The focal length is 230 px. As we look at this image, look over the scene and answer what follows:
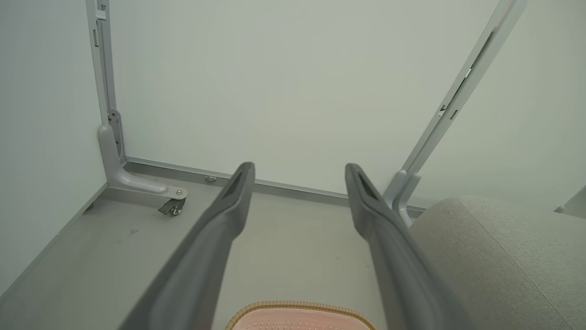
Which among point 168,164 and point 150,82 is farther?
point 168,164

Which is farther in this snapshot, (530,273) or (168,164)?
(168,164)

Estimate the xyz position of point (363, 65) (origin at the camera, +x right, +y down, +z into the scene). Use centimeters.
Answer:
(19.0, -25.1, 60.3)

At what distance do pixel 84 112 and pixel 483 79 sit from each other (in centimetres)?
102.9

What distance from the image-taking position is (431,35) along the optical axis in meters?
0.576

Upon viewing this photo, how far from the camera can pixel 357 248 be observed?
2.426 ft

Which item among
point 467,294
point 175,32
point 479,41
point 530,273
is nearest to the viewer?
point 530,273

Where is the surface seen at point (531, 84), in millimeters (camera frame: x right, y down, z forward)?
(744, -232, 661)

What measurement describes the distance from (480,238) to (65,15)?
34.83 inches

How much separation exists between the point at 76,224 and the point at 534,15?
132.1 centimetres

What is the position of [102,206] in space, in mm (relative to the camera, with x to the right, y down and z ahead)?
(-532, 133, 606)

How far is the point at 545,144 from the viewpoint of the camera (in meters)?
0.787

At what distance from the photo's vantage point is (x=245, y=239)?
25.55 inches

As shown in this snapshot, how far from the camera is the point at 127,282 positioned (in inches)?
18.88

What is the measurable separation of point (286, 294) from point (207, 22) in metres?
0.683

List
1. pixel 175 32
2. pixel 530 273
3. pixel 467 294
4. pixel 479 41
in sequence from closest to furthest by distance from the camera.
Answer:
pixel 530 273 < pixel 467 294 < pixel 175 32 < pixel 479 41

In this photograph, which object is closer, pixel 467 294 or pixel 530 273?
pixel 530 273

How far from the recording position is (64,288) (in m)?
0.432

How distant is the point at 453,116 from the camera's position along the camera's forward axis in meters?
0.707

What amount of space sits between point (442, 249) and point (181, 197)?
0.685 metres

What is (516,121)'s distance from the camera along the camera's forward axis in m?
0.728

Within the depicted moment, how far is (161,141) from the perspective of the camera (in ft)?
2.189

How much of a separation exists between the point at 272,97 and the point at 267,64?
8.8 cm
